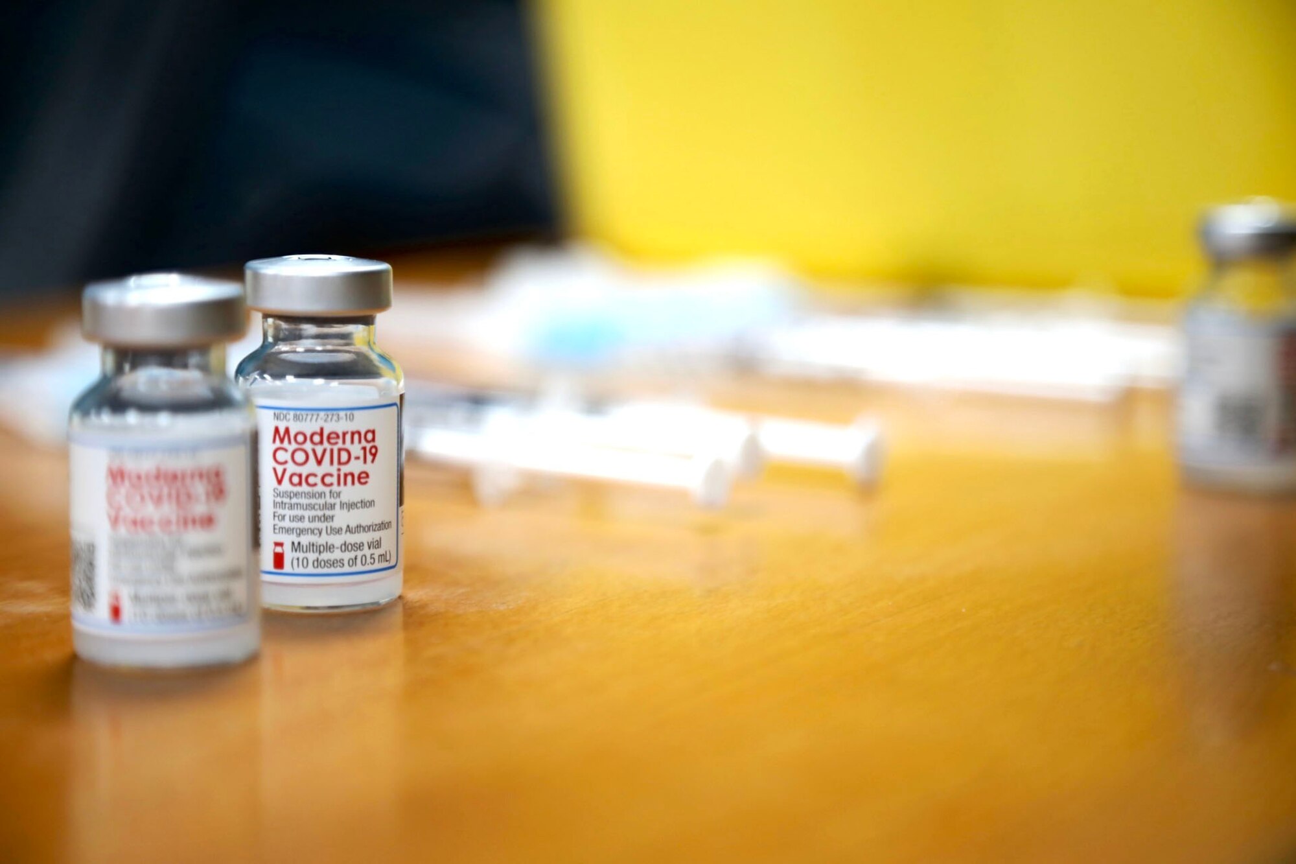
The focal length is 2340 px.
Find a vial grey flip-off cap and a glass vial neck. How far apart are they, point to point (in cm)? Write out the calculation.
Vial grey flip-off cap: at (163, 310), depth ≈ 28.9 cm
Glass vial neck: at (163, 360), depth ≈ 29.6 cm
Offset across the image ≈ 0.6 cm
Depth offset = 29.6 - 28.9 = 0.7 cm
Distance = √(offset across the image² + depth offset²) = √(0.6² + 0.7²) = 0.9 cm
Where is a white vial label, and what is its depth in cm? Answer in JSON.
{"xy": [158, 533], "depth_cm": 28.9}
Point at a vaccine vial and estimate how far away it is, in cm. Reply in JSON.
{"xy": [162, 480], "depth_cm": 28.9}
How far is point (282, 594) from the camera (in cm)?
32.6
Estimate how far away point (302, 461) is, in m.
0.317
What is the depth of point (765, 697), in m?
0.298
